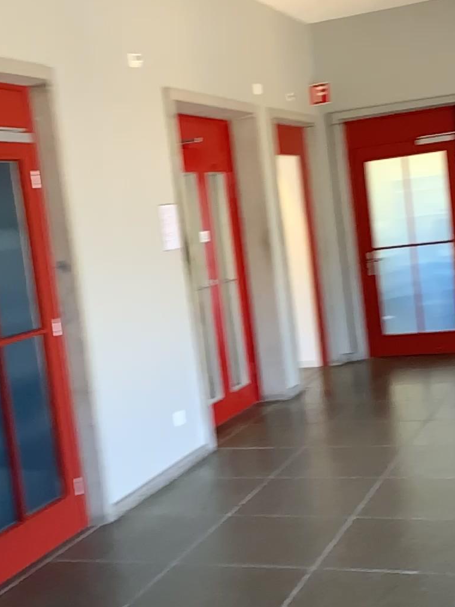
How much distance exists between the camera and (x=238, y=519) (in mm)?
4913

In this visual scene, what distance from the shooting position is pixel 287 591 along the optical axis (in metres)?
3.93

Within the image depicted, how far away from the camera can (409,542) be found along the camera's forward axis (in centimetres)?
431

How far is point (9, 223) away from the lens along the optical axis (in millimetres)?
4750

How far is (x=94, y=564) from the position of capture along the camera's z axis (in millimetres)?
4515

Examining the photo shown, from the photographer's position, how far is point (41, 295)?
16.2 feet
